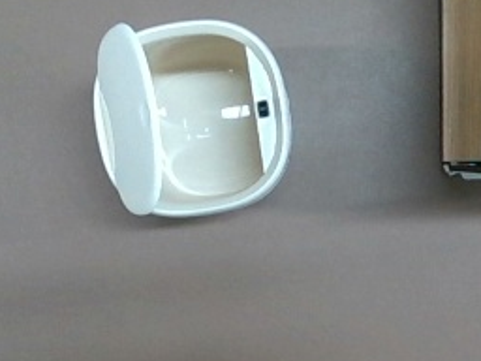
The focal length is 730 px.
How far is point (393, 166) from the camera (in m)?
0.630
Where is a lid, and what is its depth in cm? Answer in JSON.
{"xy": [124, 78], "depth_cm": 45.0}
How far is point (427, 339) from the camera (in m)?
0.652
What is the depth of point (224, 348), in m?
0.651
